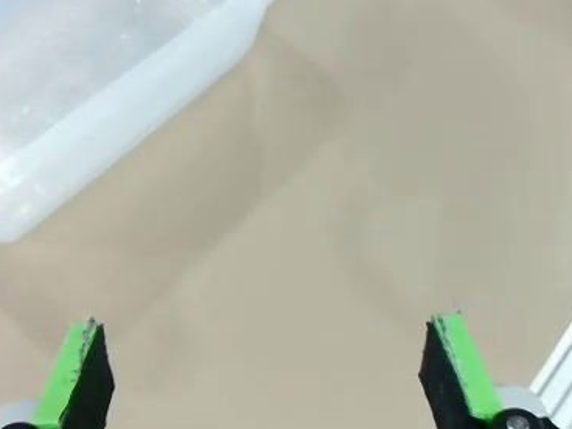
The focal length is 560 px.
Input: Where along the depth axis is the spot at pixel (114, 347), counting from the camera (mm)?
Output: 391
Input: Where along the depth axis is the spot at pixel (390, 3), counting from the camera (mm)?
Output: 558
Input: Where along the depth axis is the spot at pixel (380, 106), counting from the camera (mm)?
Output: 503
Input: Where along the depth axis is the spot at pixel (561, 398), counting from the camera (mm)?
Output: 569
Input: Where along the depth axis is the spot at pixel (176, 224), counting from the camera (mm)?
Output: 434
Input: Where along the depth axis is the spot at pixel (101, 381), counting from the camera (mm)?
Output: 130
